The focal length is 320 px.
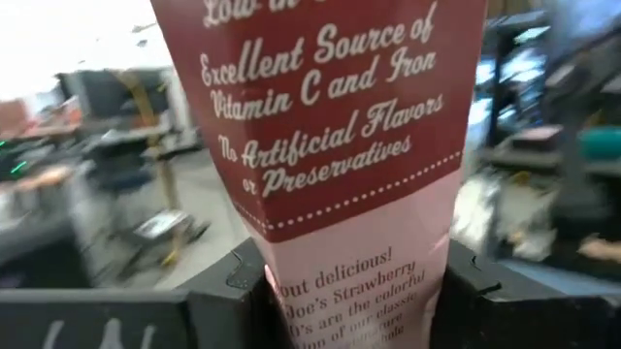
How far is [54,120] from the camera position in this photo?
251.4 cm

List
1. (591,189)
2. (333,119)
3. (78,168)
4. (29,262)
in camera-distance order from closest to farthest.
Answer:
(333,119) → (591,189) → (29,262) → (78,168)

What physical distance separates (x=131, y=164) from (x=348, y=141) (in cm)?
267.4

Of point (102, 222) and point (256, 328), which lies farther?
point (102, 222)

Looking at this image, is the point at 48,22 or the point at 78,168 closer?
the point at 78,168

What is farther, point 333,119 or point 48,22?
point 48,22

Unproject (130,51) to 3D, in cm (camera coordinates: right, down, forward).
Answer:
(-166.0, -114.4, 283.1)

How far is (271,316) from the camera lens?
0.070 meters

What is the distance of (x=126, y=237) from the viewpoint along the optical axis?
224.3cm

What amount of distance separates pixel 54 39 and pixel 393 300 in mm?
3796

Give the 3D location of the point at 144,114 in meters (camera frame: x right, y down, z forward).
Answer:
(-1.263, -0.469, 2.336)

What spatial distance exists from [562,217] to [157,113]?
8.195ft

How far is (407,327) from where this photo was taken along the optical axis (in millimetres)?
70

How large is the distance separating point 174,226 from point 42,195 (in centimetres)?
82.3

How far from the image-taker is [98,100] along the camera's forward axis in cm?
216.1

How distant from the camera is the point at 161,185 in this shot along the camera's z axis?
2.517 m

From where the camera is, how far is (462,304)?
0.062 m

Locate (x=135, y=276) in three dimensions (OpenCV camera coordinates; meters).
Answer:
(-1.209, 0.676, 2.122)

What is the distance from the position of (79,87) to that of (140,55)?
88.0cm

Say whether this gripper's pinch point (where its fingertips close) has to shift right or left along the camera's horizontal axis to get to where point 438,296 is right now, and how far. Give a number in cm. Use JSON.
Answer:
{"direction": "right", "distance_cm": 1.8}

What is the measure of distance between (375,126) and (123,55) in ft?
11.304

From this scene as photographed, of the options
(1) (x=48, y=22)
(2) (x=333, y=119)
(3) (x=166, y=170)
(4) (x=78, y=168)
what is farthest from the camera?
(1) (x=48, y=22)

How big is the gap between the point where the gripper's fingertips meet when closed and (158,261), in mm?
2498

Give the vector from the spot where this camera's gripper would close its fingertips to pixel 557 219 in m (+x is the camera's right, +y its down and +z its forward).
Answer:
(0.492, 0.067, 0.530)

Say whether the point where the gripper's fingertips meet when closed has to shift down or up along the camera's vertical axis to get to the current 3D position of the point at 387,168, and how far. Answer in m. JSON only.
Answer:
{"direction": "up", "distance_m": 0.021}

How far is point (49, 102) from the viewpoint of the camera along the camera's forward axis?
8.772 ft

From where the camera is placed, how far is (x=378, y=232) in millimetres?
55
